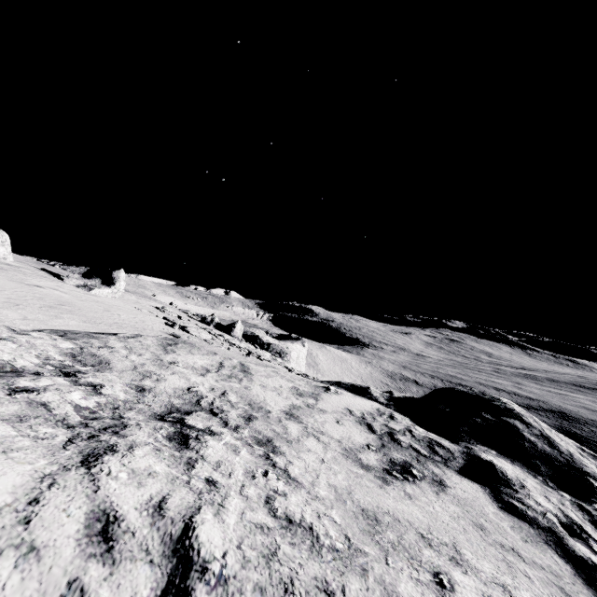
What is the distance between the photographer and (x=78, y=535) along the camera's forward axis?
2.70 m

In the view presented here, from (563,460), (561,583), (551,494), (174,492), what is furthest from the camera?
(563,460)

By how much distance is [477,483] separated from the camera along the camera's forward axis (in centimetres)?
726

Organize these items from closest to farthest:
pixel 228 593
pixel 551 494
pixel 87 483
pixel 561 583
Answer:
pixel 228 593, pixel 87 483, pixel 561 583, pixel 551 494

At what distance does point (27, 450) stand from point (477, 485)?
343 inches

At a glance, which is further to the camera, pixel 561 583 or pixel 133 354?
pixel 133 354

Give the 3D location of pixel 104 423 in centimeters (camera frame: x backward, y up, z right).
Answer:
(-460, -192, -300)

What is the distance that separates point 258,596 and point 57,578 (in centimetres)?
179

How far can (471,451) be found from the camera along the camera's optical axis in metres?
8.56

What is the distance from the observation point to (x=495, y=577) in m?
4.48

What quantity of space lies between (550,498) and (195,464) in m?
8.58

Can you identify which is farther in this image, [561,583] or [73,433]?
[561,583]

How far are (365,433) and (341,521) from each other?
391 centimetres

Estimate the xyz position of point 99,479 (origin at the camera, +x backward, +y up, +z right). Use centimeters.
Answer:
(-321, -195, -214)

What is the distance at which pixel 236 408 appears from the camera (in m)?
7.19

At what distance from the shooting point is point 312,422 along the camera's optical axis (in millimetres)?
7801

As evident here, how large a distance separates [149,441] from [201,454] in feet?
2.54

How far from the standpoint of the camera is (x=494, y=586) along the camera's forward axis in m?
4.30

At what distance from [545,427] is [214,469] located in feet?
40.6

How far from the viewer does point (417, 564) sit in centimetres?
418

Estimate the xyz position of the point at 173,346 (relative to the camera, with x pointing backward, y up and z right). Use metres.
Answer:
(-10.74, -1.73, -4.48)

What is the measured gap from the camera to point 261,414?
7.31m
